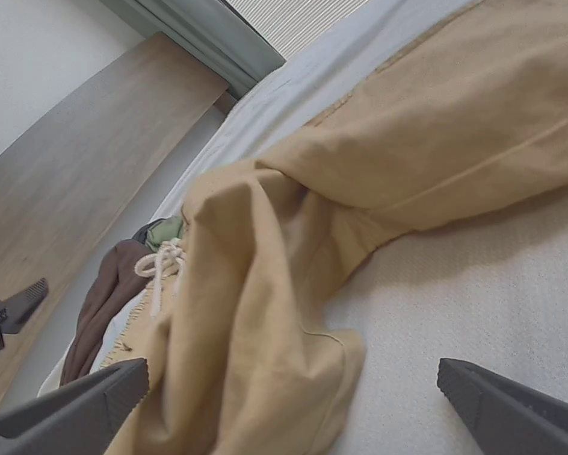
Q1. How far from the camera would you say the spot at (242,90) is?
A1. 123.8 centimeters

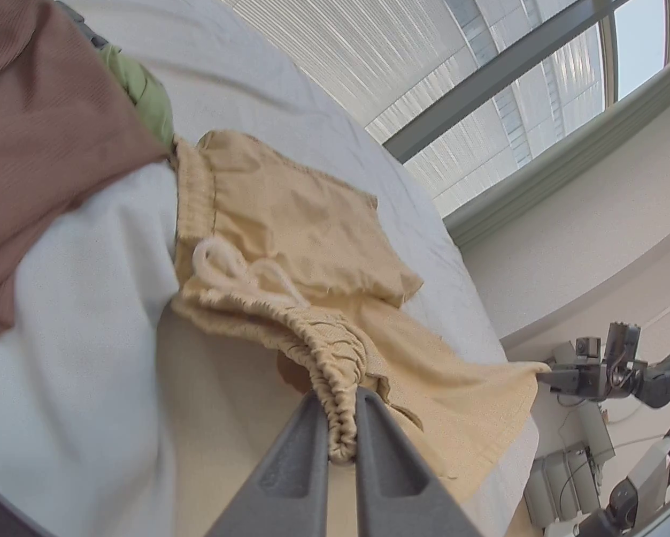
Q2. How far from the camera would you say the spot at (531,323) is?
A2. 173.7 centimeters

